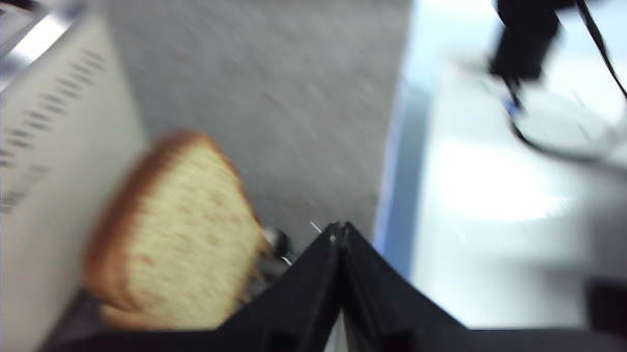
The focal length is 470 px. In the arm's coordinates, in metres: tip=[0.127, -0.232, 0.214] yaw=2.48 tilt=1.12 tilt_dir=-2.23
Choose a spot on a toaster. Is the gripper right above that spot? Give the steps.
Toaster: pixel (56, 152)
Spot straight below the gripper: below the image
Offset right in the image ≈ -0.160 m
Offset up in the image ≈ 0.108 m
Image right, in the arm's axes = (cos(yaw), sin(yaw)) = (cos(2.48), sin(2.48)) = (-0.789, 0.614)
Image up, in the arm's axes = (-sin(yaw), cos(yaw)) = (-0.614, -0.789)
Move = offset right × image right + offset up × image up = -0.160 × (-0.789, 0.614) + 0.108 × (-0.614, -0.789) = (0.060, -0.183) m
Goal = tip + move = (0.127, -0.232) + (0.060, -0.183) = (0.187, -0.415) m
Distance to move = √(0.060² + (-0.183)²) = 0.193 m
Lined up (within 0.02 m)? 0.193 ≥ 0.02, so no
